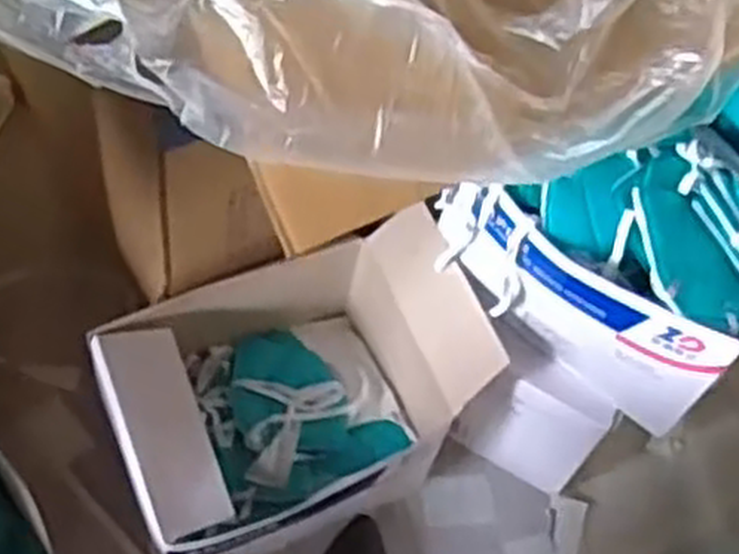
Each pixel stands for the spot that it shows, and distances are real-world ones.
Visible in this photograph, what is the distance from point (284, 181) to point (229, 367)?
0.433m

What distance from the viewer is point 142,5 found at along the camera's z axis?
540 millimetres

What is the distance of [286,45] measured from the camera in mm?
520

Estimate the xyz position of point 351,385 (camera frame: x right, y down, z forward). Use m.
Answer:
(-0.017, 0.105, 0.990)

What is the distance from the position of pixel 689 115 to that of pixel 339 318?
454mm

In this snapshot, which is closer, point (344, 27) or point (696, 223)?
point (344, 27)

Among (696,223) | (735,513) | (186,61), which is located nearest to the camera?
(186,61)

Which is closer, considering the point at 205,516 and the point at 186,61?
the point at 186,61

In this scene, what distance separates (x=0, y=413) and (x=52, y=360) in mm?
75

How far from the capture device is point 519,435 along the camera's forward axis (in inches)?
40.33

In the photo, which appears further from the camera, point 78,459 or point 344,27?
point 78,459

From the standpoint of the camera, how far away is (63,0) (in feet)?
1.702

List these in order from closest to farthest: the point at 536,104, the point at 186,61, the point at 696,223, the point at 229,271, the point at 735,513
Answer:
the point at 186,61, the point at 536,104, the point at 696,223, the point at 229,271, the point at 735,513

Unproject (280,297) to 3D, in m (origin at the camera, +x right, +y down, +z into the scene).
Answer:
(-0.086, 0.020, 0.982)

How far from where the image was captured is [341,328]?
1040mm

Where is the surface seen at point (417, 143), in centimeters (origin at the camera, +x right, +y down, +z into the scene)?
(2.7, -7.6, 58.0)

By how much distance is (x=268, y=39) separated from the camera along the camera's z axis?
520 mm

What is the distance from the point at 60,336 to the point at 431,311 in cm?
42.3

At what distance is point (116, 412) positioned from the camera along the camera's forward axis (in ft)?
2.726

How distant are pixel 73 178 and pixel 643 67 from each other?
2.233 ft

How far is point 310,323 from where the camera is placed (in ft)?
3.393

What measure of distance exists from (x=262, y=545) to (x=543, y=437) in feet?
0.957

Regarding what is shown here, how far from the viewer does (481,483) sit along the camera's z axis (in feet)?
3.409
